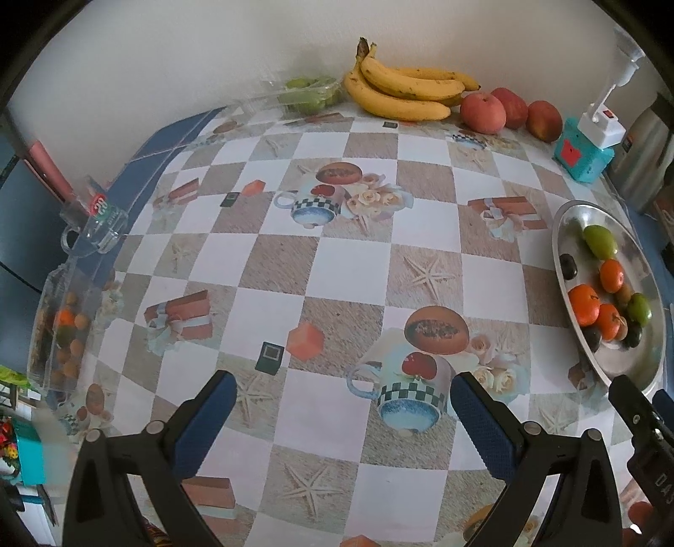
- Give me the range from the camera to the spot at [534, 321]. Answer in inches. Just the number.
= 7.2
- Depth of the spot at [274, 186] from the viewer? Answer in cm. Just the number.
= 27.6
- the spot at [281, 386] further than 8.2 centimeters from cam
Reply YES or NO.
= YES.
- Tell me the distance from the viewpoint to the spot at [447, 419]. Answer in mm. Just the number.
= 162
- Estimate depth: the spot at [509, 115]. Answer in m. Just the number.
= 0.275
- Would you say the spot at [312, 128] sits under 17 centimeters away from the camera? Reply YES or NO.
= NO.
